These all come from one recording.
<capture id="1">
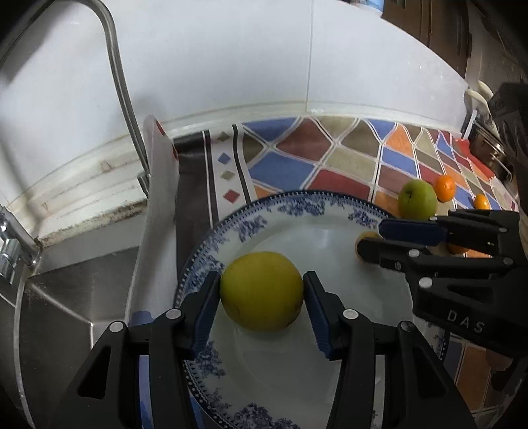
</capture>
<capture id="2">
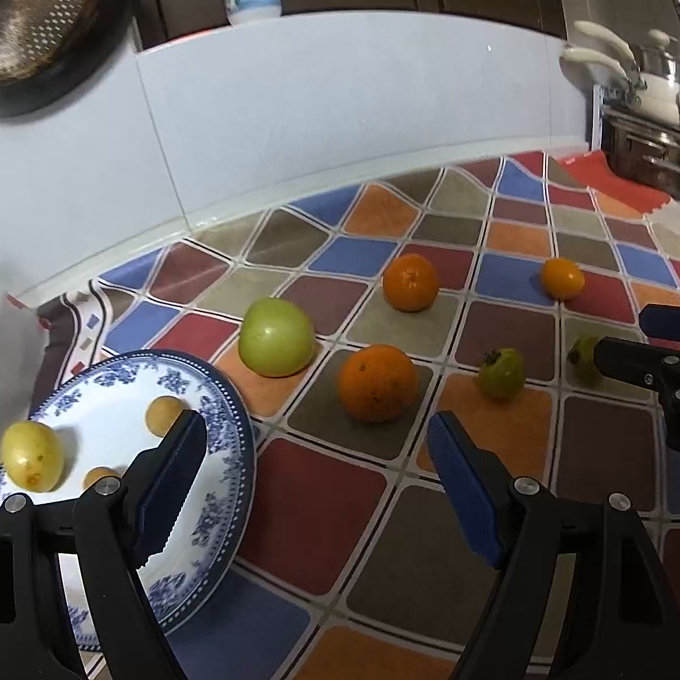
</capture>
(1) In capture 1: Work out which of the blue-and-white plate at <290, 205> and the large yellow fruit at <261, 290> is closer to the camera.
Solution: the large yellow fruit
